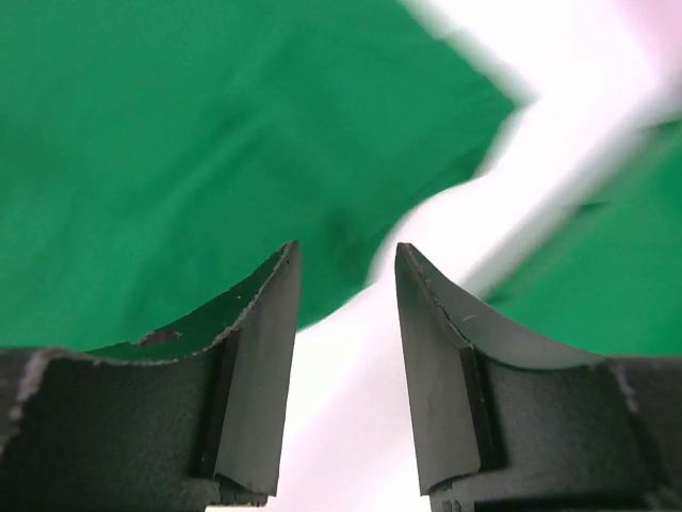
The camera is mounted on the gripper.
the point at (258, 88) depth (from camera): 13.0 in
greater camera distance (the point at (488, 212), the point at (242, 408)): The point at (488, 212)
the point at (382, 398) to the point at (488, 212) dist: 7.5 in
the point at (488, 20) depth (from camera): 15.8 in
